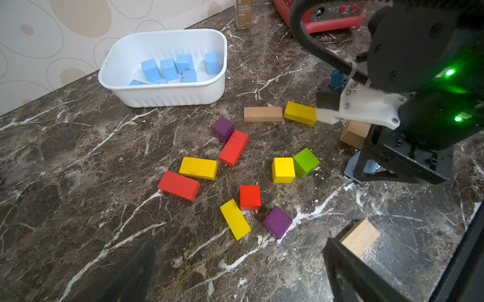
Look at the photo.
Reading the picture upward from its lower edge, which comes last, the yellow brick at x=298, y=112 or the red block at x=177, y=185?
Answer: the yellow brick
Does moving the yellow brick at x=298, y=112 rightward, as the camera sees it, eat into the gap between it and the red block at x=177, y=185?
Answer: no
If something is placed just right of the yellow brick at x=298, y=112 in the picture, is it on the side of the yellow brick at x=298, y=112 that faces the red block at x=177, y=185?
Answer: no
